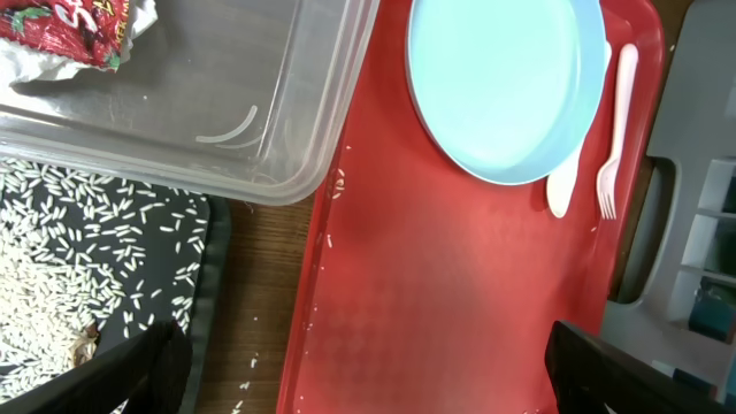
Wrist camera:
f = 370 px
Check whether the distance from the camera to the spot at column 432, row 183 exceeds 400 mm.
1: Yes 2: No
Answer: 2
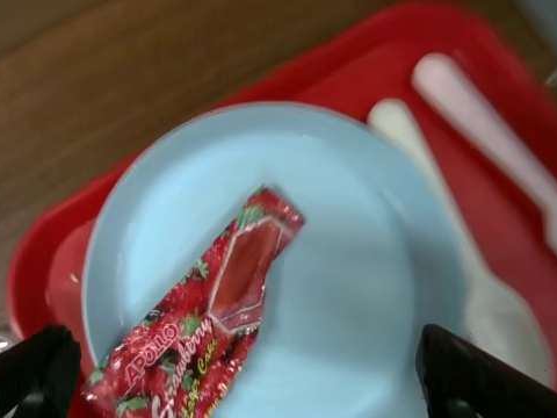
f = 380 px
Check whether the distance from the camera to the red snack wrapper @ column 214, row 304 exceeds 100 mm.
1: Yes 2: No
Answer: 1
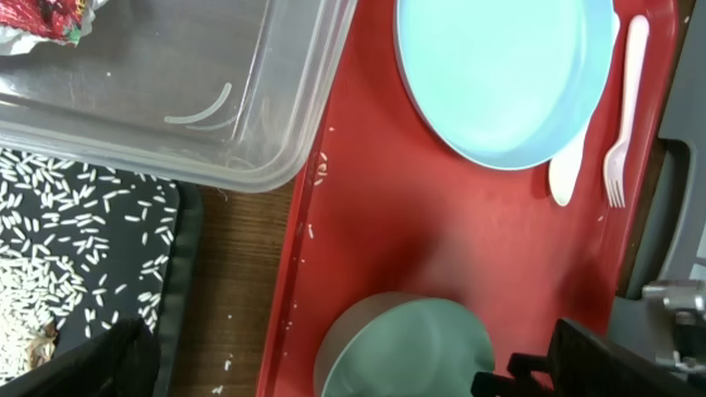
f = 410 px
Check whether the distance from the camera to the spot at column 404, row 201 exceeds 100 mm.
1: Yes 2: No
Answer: 1
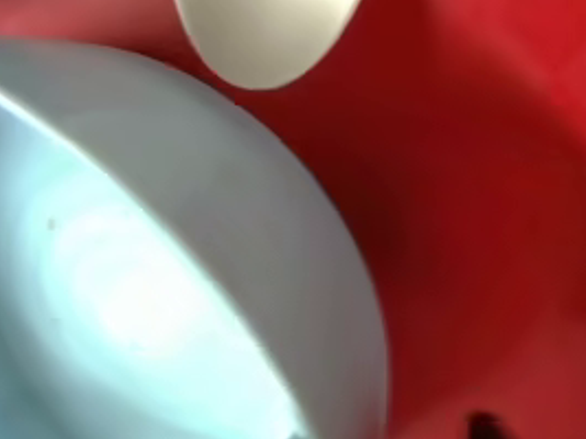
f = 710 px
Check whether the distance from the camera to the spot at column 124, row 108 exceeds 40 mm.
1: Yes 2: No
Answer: 1
